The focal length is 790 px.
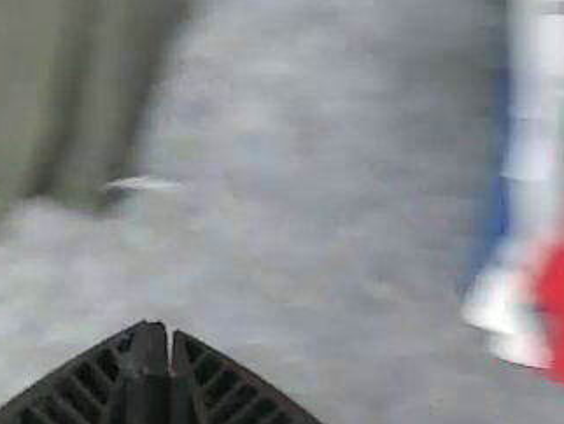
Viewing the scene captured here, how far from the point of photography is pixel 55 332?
24.8 centimetres

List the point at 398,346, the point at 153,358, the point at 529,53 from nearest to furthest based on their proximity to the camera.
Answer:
1. the point at 153,358
2. the point at 529,53
3. the point at 398,346

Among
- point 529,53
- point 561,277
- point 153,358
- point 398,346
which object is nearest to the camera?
point 153,358

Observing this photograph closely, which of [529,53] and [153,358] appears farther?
[529,53]

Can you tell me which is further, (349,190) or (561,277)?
(349,190)

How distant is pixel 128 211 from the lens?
0.798 feet

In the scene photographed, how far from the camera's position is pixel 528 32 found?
246 mm

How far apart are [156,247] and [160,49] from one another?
6.1 centimetres

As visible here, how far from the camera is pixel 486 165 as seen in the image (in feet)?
0.830

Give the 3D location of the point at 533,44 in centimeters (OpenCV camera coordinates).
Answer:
(7.1, -4.7, 23.0)

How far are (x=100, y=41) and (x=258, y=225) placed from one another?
74 mm

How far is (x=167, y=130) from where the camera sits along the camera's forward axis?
0.789ft

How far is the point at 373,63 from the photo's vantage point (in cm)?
24.4

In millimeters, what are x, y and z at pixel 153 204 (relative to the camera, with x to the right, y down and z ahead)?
(-40, -2, 244)

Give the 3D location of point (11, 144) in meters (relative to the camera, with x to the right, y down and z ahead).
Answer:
(-0.083, -0.021, 0.237)

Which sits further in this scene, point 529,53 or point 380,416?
point 380,416

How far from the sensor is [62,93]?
235mm

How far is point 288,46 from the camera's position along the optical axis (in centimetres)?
24.0

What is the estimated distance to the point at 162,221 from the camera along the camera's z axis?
24.5 cm

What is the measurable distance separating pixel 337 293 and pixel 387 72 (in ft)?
0.233

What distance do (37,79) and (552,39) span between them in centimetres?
14.8

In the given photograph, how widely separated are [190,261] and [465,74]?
4.04 inches

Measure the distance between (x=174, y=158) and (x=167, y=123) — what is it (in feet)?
0.036
